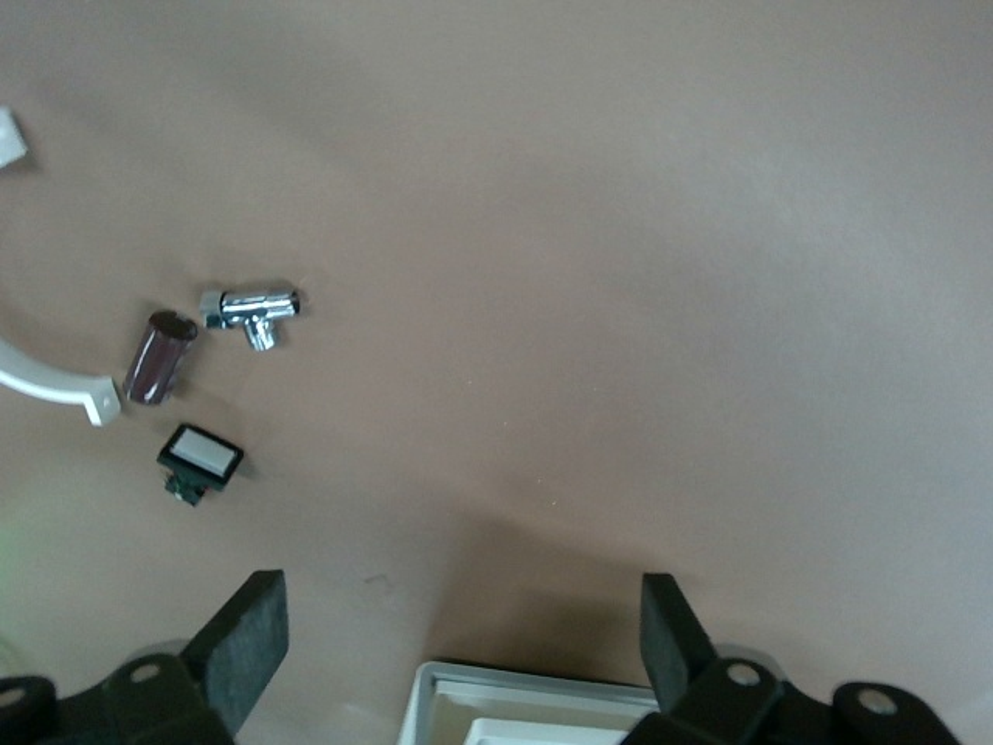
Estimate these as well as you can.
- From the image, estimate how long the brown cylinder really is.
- 0.067 m
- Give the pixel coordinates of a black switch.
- <200, 460>
